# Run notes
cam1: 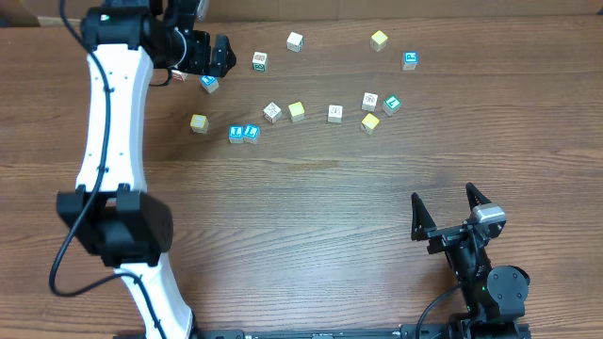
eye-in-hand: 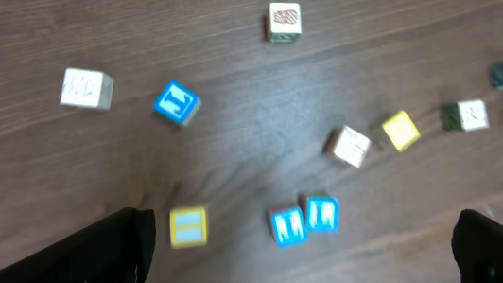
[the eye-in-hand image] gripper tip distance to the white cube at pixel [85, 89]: 253mm.
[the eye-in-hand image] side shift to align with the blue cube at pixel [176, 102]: 104mm to the left.
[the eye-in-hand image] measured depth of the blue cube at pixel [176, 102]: 279mm.
